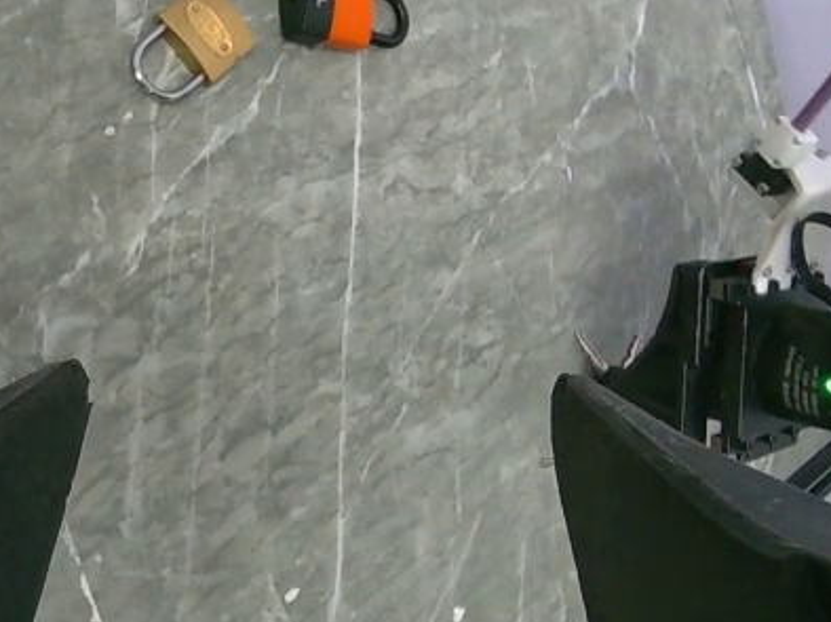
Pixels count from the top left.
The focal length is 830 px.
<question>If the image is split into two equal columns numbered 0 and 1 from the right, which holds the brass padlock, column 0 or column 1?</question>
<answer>Column 1</answer>
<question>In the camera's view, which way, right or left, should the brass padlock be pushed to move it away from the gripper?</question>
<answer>Left</answer>
